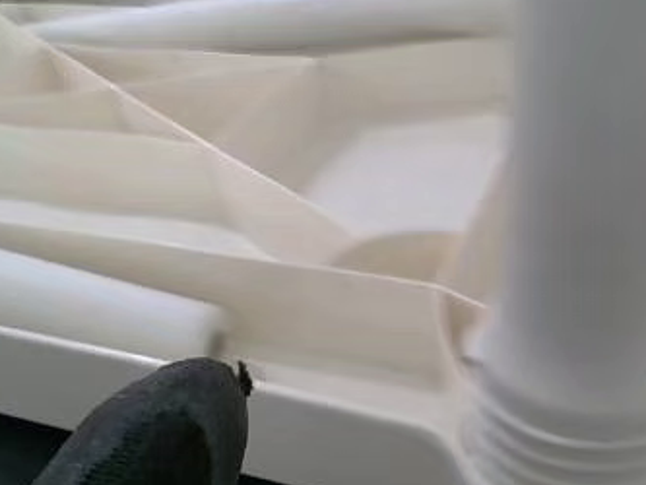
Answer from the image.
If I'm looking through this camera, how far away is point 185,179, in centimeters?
30.7 centimeters
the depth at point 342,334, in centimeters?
20.9 centimeters
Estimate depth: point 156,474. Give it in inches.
2.9 inches
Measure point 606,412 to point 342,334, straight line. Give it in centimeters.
8.1 centimeters
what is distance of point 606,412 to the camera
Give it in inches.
5.7 inches
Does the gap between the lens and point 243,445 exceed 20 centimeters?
No
